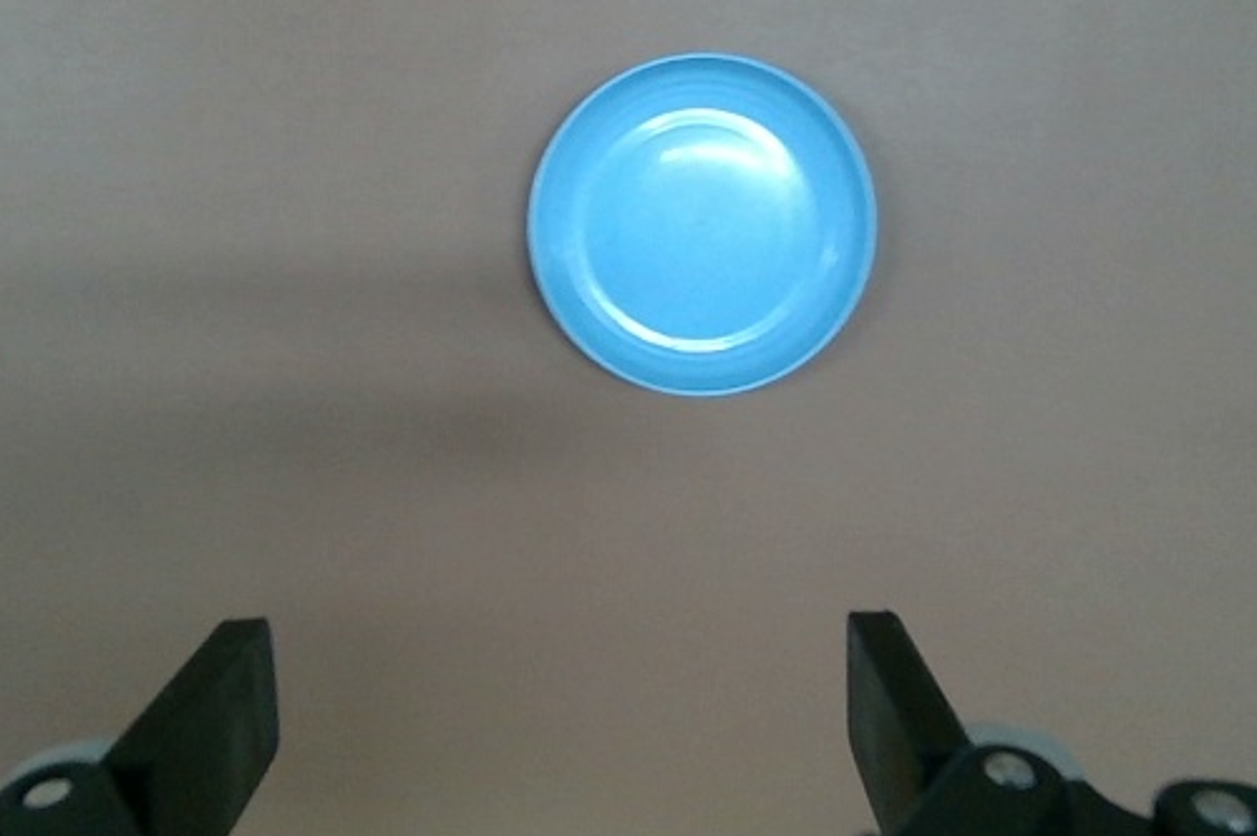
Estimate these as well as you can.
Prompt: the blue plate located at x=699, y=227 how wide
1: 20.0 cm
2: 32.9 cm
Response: 1

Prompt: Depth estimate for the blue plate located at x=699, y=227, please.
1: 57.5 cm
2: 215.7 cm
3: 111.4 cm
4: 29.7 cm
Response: 1

